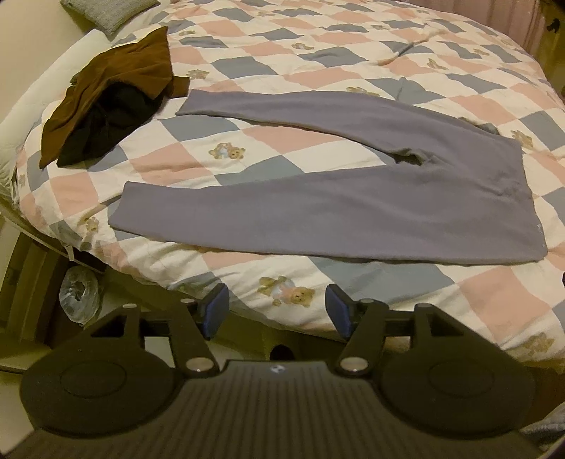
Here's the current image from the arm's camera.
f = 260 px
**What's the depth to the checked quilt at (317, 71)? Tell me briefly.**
From where the picture was taken, the checked quilt at (317, 71) is about 61 cm away.

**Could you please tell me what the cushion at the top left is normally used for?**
Resting one's head or back

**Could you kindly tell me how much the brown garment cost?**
Can't tell from the photo

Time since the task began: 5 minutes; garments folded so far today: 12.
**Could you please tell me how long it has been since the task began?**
It has been 5 minutes since the task began.

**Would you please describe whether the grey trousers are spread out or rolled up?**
The grey trousers are spread out flat.

